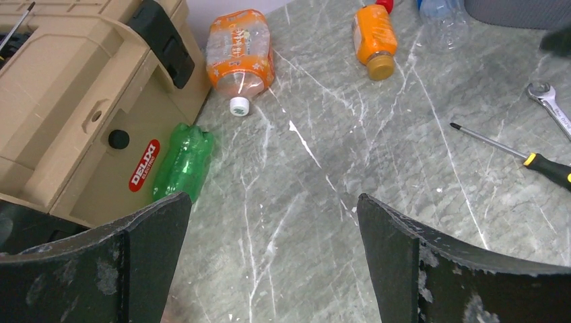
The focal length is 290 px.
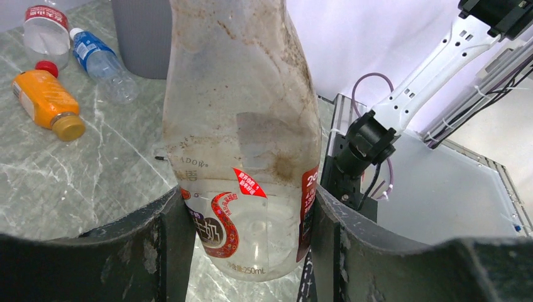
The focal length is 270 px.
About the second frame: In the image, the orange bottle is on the left.
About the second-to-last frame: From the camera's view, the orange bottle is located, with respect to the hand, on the right.
